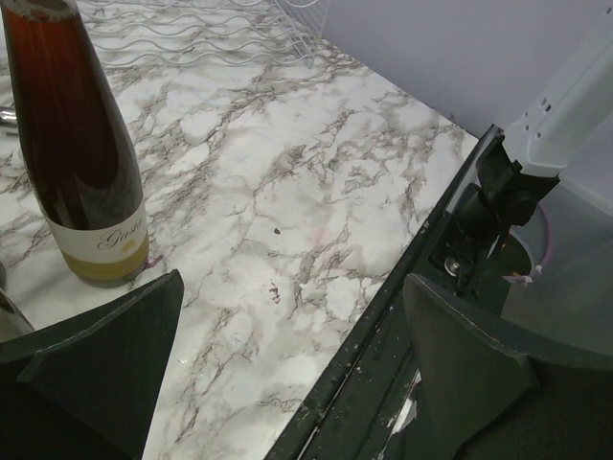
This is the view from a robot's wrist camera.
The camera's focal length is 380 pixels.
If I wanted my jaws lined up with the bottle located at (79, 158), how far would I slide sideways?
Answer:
To line the gripper up with the bottle located at (79, 158), it needs to move 140 mm to the left.
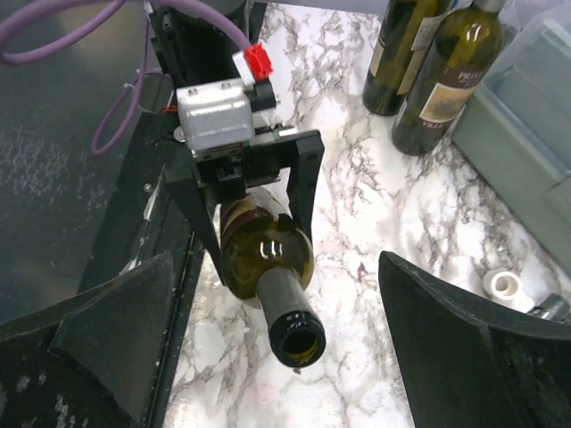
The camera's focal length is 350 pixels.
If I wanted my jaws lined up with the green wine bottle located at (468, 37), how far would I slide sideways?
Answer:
To line the gripper up with the green wine bottle located at (468, 37), it needs to move 197 mm to the right.
